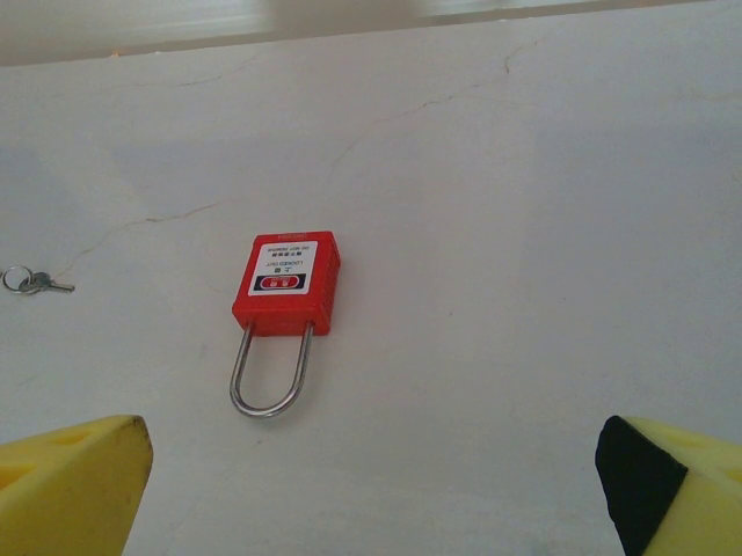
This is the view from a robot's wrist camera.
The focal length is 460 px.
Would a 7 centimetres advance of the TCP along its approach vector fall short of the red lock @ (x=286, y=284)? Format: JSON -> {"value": true}
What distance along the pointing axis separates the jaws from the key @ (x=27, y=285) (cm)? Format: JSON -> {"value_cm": 15}
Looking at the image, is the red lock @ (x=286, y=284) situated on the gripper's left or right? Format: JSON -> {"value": "left"}
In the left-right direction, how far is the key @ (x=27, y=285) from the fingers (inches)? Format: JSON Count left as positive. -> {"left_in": 8}
